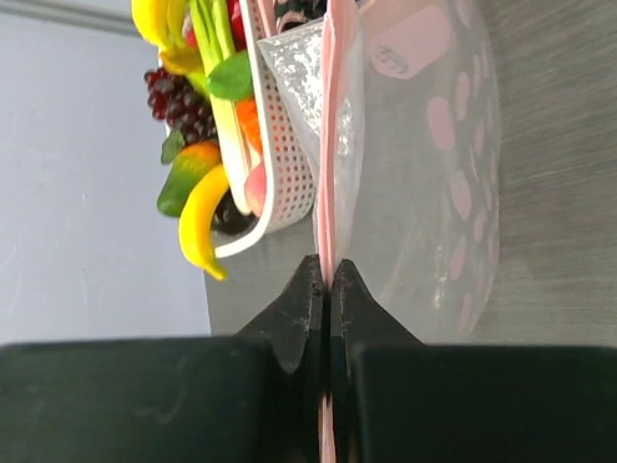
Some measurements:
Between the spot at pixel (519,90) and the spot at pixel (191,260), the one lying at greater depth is the spot at pixel (191,260).
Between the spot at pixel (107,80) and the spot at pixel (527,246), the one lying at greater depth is the spot at pixel (107,80).
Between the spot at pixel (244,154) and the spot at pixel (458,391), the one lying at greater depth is the spot at pixel (244,154).
